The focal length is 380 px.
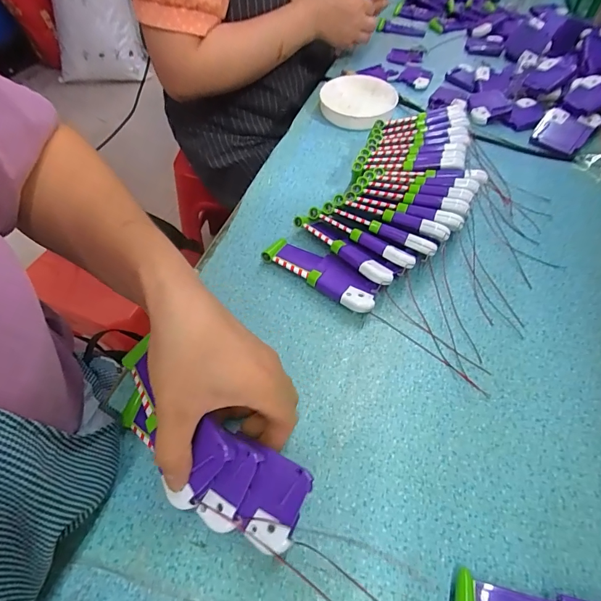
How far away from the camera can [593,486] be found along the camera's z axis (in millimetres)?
273

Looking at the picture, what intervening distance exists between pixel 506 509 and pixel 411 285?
0.20 m

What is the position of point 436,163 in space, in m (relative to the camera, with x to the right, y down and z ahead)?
(0.150, -0.151, 0.420)

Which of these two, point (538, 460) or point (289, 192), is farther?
point (289, 192)

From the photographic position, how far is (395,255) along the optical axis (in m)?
0.36

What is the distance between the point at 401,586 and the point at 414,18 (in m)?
0.95

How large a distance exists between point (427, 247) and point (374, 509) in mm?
226

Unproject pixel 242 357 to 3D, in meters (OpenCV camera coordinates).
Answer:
(-0.035, 0.034, 0.228)

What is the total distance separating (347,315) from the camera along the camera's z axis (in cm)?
35.8

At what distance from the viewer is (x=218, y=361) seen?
0.22 m

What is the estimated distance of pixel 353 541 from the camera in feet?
0.83

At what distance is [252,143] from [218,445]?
639 millimetres

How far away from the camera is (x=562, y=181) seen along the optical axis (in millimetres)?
483

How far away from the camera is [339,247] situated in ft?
1.22

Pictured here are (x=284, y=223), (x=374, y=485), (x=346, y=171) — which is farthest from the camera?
(x=346, y=171)

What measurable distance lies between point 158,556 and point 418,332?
26.2 centimetres

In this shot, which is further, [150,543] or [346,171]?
[346,171]

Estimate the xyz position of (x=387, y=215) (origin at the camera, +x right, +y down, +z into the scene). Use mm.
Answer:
(87, -86, 384)

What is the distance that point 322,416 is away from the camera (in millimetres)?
301

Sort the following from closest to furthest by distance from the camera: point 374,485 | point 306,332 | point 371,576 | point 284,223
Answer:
point 371,576, point 374,485, point 306,332, point 284,223

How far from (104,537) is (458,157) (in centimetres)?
46.9

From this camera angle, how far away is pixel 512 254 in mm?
407

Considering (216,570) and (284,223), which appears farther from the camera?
(284,223)
